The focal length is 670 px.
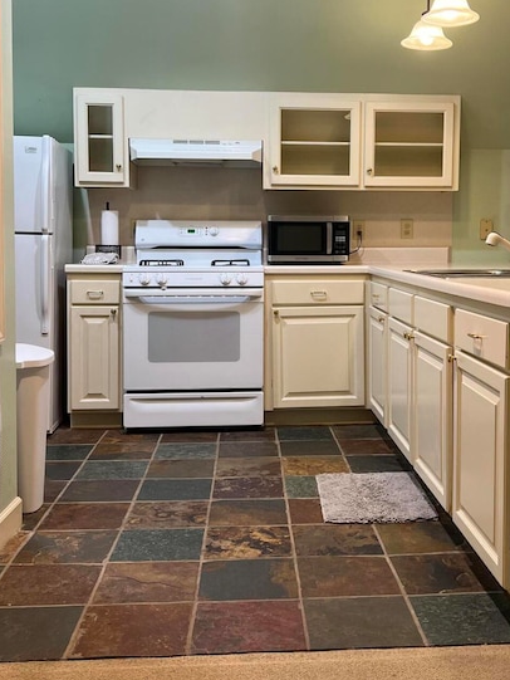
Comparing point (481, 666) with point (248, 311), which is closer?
point (481, 666)

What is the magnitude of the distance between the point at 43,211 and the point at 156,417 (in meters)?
1.20

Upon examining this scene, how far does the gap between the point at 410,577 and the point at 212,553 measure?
627mm

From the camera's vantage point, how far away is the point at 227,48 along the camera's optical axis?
3620mm

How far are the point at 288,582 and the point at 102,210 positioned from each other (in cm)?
268

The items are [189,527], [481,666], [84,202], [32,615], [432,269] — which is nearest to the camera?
[481,666]

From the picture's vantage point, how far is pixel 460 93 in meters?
3.77

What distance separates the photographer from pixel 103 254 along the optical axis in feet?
12.6

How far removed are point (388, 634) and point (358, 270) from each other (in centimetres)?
216

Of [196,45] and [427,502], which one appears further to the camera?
[196,45]

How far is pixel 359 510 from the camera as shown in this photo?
98.9 inches

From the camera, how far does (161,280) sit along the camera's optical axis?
3.49 metres

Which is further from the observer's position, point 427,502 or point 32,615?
point 427,502

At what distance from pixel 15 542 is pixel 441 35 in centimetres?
257

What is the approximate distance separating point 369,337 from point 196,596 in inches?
74.9

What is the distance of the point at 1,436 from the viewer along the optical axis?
230 cm

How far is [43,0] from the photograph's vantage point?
3.42 metres

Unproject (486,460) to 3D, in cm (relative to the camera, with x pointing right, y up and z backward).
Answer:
(62, -32, -176)

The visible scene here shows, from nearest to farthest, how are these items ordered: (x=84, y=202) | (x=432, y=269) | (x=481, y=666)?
(x=481, y=666) < (x=432, y=269) < (x=84, y=202)

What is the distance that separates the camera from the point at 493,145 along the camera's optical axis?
13.1 ft

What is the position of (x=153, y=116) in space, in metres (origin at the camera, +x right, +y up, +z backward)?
(-0.56, 1.25, -3.69)

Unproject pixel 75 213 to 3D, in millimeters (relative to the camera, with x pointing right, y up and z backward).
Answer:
(-1057, 761, -4025)

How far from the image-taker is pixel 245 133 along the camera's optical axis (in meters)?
3.71
